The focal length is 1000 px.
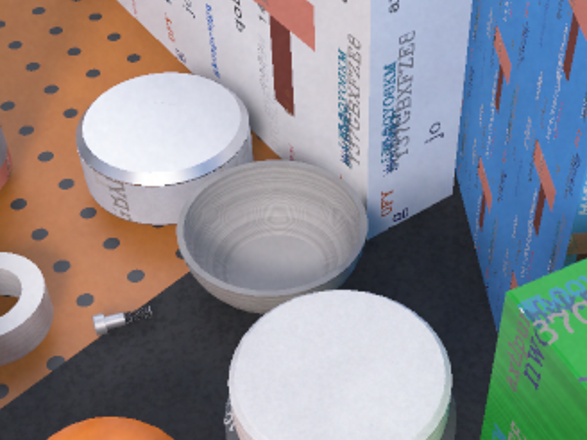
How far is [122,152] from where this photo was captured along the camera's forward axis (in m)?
0.486

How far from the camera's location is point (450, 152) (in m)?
0.483

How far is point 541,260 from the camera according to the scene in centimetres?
35.8

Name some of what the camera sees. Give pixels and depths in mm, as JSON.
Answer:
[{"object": "bowl", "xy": [271, 233], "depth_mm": 486}, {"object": "bolt", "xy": [119, 319], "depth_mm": 449}, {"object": "can", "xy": [160, 143], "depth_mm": 489}]

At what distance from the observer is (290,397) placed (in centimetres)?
26.5

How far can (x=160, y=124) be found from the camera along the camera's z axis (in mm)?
500

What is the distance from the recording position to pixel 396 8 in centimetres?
40.0
